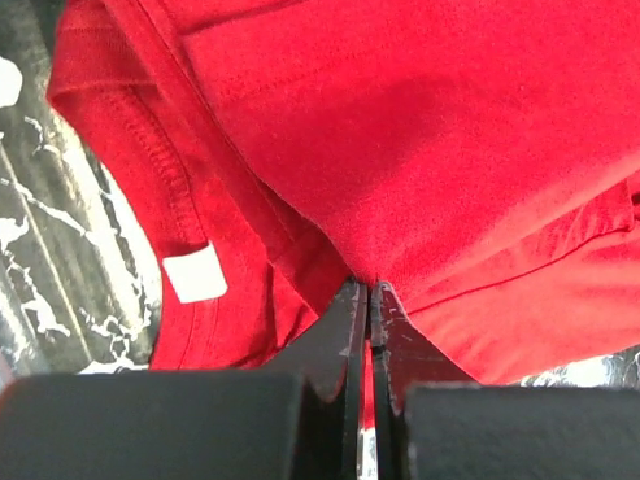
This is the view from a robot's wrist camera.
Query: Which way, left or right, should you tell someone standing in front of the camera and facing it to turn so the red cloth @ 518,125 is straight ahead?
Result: left
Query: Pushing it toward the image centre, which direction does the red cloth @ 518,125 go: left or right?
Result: left
